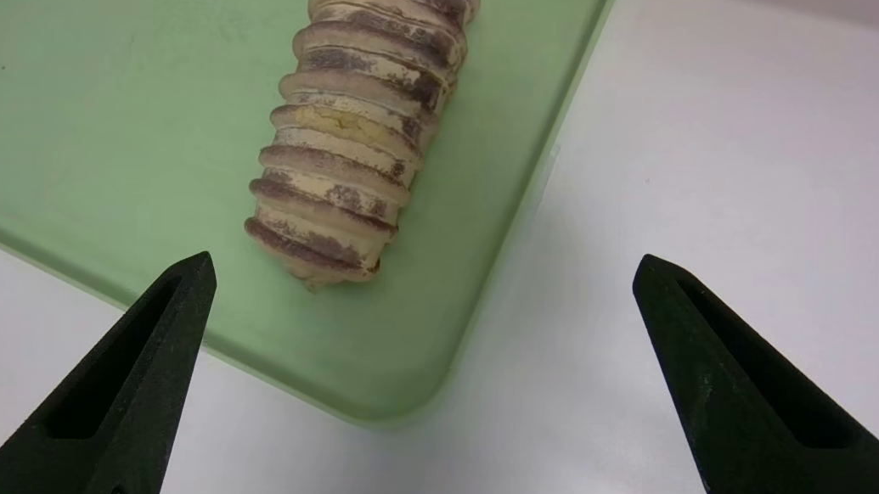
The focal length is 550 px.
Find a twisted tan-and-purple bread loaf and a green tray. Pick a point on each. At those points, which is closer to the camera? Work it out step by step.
Twisted tan-and-purple bread loaf: at (380, 46), depth: about 21.0 cm
Green tray: at (51, 109), depth: about 28.9 cm
Depths: 21.0 < 28.9
Closer to the camera: twisted tan-and-purple bread loaf
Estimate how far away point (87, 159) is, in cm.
28.1
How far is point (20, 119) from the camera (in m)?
0.29
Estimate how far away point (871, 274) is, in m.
0.21
